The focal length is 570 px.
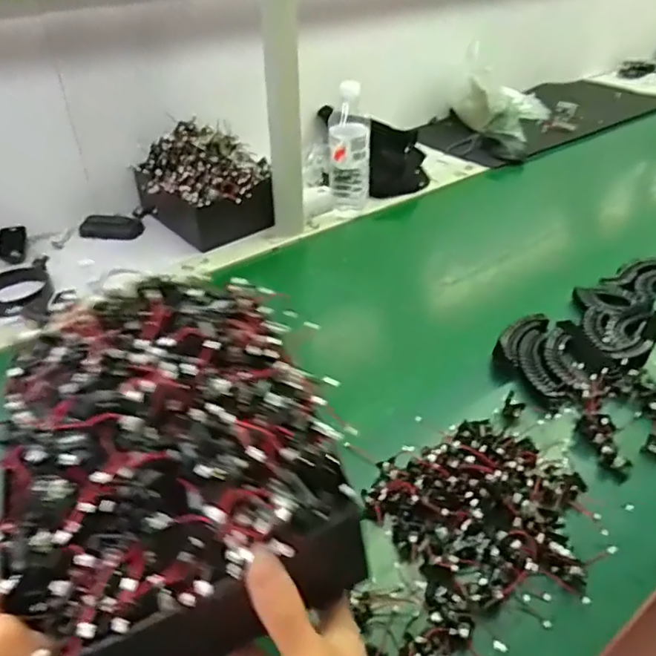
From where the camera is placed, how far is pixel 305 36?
3.620 ft

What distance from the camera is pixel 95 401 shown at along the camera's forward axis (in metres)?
0.310

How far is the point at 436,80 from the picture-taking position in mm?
1395

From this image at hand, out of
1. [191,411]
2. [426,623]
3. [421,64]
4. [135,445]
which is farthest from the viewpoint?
[421,64]

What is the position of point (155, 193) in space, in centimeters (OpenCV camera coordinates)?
(-28.7, -22.4, 94.2)

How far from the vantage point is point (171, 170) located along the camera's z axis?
37.54 inches

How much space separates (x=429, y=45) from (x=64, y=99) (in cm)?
82.6

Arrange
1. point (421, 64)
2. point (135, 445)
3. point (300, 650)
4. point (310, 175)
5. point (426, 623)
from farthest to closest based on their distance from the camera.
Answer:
point (421, 64) → point (310, 175) → point (426, 623) → point (135, 445) → point (300, 650)

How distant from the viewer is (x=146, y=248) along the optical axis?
0.996 metres

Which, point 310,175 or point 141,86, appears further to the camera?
point 310,175

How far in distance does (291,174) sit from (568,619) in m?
0.726

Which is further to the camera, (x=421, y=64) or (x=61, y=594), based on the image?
(x=421, y=64)

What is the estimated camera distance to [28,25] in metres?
0.807

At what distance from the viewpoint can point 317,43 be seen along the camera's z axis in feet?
3.736

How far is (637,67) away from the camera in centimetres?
182.5

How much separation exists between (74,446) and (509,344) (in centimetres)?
54.3

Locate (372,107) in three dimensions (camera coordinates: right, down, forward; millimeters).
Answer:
(103, -514, 1318)

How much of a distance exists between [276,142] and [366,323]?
32.9 centimetres

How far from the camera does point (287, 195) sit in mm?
952

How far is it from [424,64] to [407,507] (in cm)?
114.2

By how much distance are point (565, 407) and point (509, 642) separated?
0.923ft

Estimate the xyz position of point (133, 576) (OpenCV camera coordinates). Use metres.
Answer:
(-0.094, 0.120, 0.273)

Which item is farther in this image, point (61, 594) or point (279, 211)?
point (279, 211)
